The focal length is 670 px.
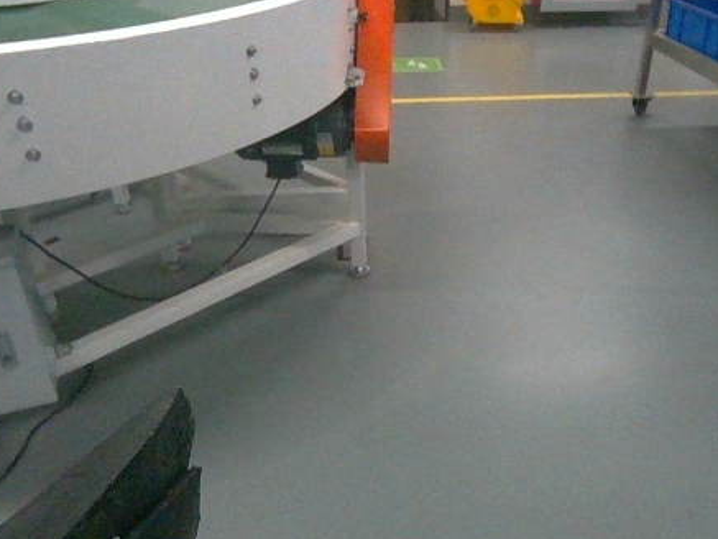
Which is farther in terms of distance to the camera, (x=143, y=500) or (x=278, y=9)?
(x=278, y=9)

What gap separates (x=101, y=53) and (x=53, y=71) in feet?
0.24

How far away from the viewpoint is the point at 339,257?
2.07 meters

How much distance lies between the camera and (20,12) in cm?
140.1

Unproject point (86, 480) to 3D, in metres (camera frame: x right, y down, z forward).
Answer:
(-0.031, 0.024, 0.079)

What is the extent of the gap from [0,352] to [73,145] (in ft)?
1.45

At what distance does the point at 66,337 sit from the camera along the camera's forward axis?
69.22 inches

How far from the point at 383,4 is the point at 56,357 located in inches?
41.44

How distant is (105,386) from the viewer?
1624 mm

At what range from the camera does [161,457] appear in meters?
0.09

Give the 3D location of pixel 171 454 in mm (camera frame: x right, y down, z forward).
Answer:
(-25, 25, 93)

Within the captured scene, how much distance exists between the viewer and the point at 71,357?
1446 mm

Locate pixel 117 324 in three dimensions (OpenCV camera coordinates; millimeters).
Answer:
(-530, 121, 1514)

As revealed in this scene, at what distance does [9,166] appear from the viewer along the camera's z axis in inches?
40.65

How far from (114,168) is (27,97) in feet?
0.53

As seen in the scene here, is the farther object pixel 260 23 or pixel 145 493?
pixel 260 23

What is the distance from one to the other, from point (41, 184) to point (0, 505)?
2.248ft

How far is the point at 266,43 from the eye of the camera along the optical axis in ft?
3.99

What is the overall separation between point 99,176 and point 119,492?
1102 mm

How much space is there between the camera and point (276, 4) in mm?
1218
